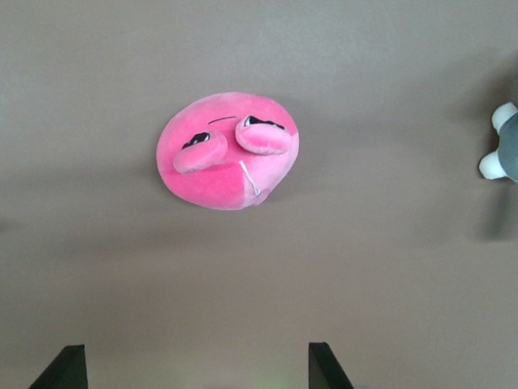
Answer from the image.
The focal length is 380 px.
> whats the distance gripper tips -> the pink toy seen at (x=227, y=148)
about 29.5 centimetres
> I want to know the distance between the gripper fingertips and the ear seen at (x=260, y=137).
about 26.6 centimetres
